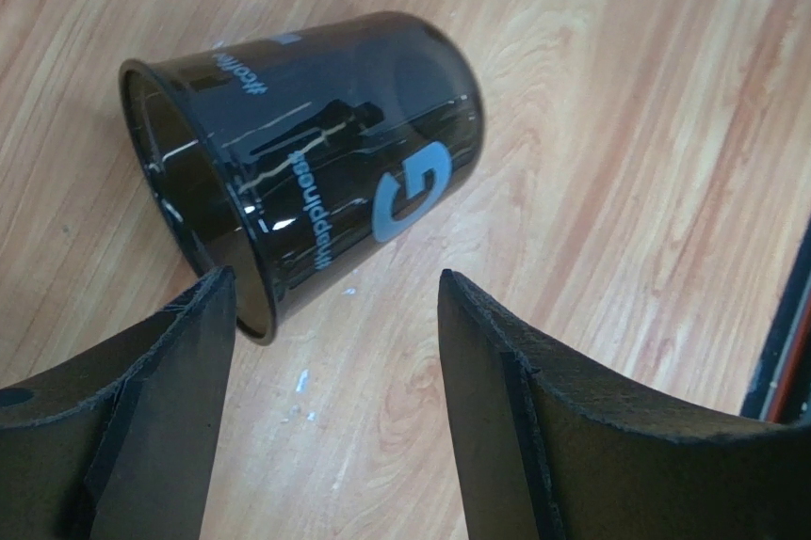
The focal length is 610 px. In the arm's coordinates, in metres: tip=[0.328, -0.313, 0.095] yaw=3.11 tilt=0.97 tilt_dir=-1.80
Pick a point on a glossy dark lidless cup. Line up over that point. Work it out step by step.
Glossy dark lidless cup: at (322, 157)
Going straight down, the gripper lands at: (325, 287)
Error right in the image ≈ -0.004 m
Error up in the image ≈ 0.032 m
Image right, in the arm's axes = (cos(yaw), sin(yaw)) = (cos(3.11), sin(3.11)) = (-1.000, 0.032)
Image up, in the arm's axes = (-sin(yaw), cos(yaw)) = (-0.032, -1.000)
Move = error right * image right + error up * image up = -0.004 * (-1.000, 0.032) + 0.032 * (-0.032, -1.000) = (0.003, -0.032) m
New position = tip + move = (0.328, -0.313) + (0.003, -0.032) = (0.331, -0.345) m
Distance to move = sqrt(0.003^2 + (-0.032)^2) = 0.032 m
Lined up already (within 0.02 m)? 0.032 >= 0.02, so no
